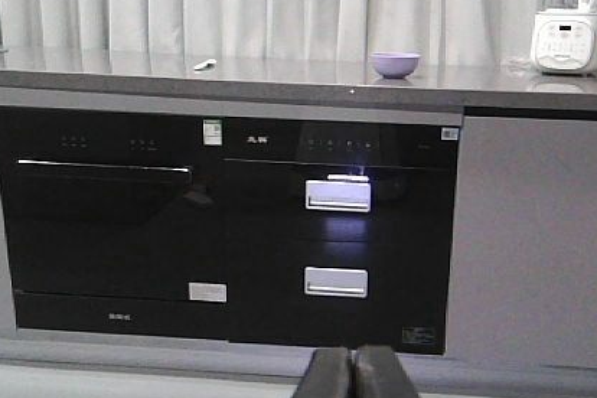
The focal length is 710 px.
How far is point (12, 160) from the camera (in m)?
1.81
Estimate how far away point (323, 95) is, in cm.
169.6
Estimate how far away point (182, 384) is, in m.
1.92
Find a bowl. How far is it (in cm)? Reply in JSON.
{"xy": [392, 64], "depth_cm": 179.2}
